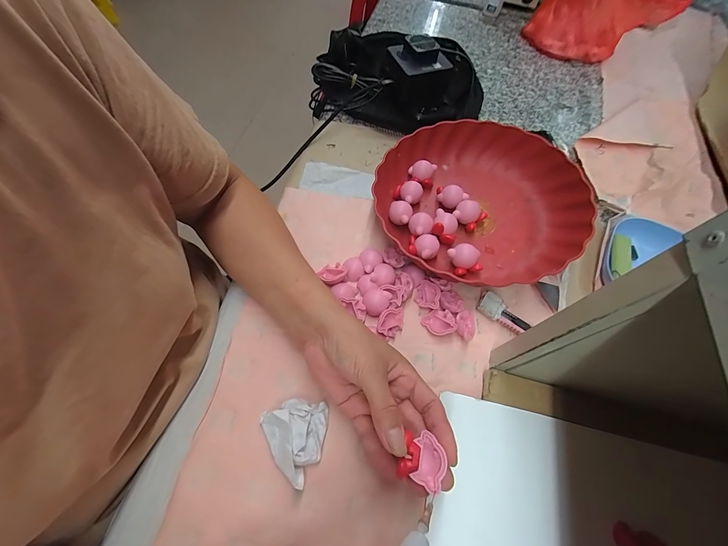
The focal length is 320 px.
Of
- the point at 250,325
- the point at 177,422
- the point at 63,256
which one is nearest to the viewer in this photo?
the point at 63,256

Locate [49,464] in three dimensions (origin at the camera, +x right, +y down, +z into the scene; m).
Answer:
(-0.182, 0.111, 0.183)

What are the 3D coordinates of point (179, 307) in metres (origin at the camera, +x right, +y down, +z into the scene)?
(-0.151, 0.028, 0.259)

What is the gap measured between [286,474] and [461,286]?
26.0 centimetres

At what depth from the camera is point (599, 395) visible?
1.020ft

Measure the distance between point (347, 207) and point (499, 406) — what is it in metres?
0.281

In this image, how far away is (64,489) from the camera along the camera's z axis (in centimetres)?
19.5

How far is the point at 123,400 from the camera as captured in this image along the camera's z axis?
8.73 inches

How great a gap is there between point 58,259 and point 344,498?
0.268m

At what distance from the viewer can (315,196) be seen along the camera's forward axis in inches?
16.23

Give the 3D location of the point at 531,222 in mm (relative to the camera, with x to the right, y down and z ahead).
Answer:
(210, -63, 394)

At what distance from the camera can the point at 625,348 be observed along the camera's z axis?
0.284 m

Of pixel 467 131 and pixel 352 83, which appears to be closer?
pixel 467 131

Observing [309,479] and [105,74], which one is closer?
[105,74]

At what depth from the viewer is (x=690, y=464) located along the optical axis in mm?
292

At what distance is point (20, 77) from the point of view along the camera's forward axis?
0.153 m

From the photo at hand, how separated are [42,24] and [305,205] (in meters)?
0.267

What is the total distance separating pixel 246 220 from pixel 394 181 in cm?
19.2

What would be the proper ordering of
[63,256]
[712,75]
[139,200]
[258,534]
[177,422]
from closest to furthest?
[63,256] < [139,200] < [258,534] < [177,422] < [712,75]

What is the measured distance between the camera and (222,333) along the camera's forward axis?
322 millimetres

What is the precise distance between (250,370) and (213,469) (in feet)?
0.271

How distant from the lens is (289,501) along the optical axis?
0.860 ft
